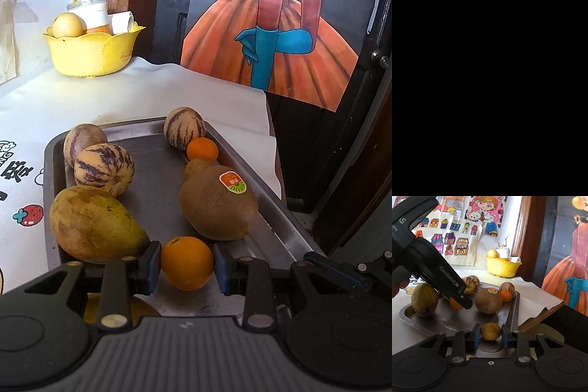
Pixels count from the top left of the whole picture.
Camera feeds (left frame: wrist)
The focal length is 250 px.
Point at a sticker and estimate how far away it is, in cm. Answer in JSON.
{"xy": [233, 182], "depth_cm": 18.5}
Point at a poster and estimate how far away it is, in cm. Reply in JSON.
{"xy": [272, 38], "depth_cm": 65.5}
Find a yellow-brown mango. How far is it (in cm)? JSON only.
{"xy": [91, 224], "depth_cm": 14.6}
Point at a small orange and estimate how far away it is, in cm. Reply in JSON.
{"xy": [202, 150], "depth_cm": 25.8}
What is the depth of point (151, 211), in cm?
21.9
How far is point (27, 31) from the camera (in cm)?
34.8
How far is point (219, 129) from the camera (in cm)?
33.7
